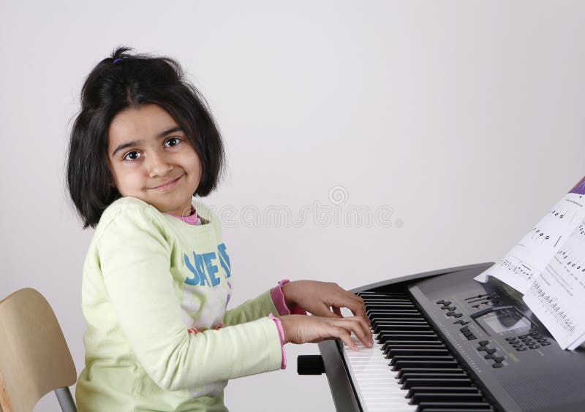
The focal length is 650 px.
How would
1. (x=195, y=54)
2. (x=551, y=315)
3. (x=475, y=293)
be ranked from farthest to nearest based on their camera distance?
(x=195, y=54) > (x=475, y=293) > (x=551, y=315)

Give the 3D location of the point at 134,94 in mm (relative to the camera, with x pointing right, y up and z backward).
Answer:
(-312, 220, -1289)

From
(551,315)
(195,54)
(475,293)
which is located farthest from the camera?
(195,54)

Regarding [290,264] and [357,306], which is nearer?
[357,306]

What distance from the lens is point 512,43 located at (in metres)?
2.34

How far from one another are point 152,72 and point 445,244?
149 centimetres

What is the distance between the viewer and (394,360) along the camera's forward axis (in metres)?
1.12

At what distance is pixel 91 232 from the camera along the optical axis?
2.37 m

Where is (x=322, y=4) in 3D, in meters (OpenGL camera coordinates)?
(0.11, 0.72, -2.32)

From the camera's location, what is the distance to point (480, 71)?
236 cm

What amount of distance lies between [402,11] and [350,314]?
1.09 m

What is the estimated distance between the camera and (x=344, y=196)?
2434 millimetres

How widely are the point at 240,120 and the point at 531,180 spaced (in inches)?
43.1

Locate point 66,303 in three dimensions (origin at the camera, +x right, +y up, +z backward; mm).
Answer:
(-838, -361, -2424)

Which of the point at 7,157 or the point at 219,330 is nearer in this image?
the point at 219,330

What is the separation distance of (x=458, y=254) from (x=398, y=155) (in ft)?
1.48

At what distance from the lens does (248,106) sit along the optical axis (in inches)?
92.9

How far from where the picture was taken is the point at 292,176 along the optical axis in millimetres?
2381

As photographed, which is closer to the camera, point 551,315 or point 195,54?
point 551,315

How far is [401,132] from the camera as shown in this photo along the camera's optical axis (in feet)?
7.85

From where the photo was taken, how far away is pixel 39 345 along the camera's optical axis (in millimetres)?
1262

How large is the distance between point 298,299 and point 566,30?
1.51 meters

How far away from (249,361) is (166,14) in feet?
5.01
